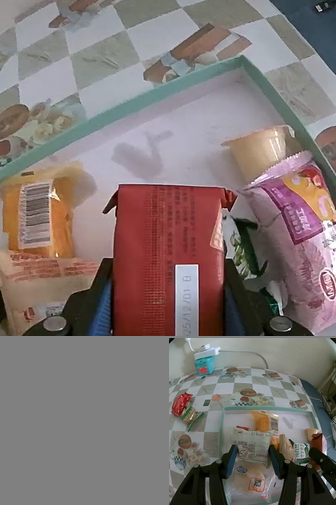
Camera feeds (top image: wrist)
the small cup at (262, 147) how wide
~0.024 m
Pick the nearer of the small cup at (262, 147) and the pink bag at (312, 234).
the pink bag
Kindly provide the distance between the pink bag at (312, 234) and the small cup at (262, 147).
~0.061 m
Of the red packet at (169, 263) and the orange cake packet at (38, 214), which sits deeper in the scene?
the orange cake packet
